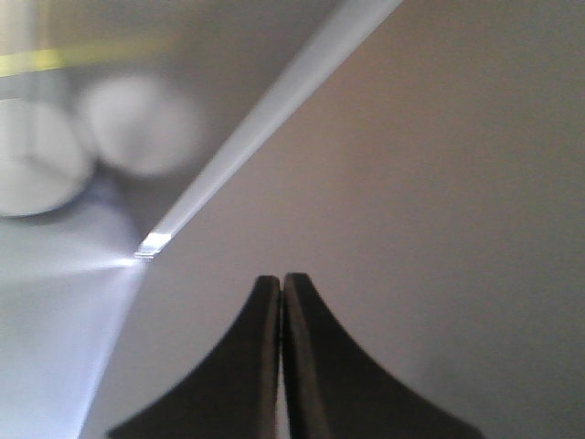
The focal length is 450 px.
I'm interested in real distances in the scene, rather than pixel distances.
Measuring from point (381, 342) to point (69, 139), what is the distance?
1058 millimetres

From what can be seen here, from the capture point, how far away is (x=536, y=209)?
0.649ft

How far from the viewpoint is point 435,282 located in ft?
0.77

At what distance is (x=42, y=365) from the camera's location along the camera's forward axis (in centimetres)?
94.2

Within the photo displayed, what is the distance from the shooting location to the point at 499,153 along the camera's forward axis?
0.716 feet

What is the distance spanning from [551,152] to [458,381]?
0.11 m

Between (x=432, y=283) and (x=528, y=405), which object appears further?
(x=432, y=283)

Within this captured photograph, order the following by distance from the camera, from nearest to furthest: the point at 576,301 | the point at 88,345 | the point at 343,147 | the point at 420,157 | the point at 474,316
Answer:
the point at 576,301
the point at 474,316
the point at 420,157
the point at 343,147
the point at 88,345

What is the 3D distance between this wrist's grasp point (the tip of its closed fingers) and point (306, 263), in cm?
23.5

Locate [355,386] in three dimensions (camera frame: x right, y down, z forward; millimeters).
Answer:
(12, 29, 71)

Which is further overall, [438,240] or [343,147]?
[343,147]

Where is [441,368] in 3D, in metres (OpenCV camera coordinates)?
(0.075, 0.080, 0.215)

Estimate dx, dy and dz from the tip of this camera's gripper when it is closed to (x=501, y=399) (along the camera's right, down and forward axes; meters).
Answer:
(0.089, 0.051, 0.065)

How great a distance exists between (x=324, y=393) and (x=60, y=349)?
1.05 m

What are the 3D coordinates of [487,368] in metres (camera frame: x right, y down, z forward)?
(0.088, 0.072, 0.194)

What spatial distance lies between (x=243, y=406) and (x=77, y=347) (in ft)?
3.41

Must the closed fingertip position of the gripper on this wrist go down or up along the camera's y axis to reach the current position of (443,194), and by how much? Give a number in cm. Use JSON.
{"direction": "up", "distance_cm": 3.3}

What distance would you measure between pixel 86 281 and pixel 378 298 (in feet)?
3.00

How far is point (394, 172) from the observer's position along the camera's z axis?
27.9 centimetres

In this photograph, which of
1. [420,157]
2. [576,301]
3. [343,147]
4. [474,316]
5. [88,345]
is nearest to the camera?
[576,301]

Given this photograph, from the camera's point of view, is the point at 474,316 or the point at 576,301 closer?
the point at 576,301

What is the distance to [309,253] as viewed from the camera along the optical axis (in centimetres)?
35.2

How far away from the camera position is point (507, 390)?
18.4cm

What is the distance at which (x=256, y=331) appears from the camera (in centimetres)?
8.9

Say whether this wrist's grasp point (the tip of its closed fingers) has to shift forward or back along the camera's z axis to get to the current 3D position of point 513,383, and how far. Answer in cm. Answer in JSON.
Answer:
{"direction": "forward", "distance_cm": 6.3}

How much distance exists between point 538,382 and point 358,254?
0.13 meters

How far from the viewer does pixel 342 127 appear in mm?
340
